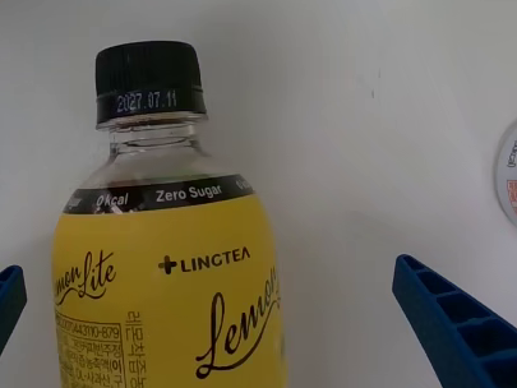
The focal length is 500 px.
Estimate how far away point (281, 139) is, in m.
0.188
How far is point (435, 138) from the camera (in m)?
0.200
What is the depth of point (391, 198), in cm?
19.4
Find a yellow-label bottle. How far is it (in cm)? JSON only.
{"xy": [166, 289], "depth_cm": 11.4}
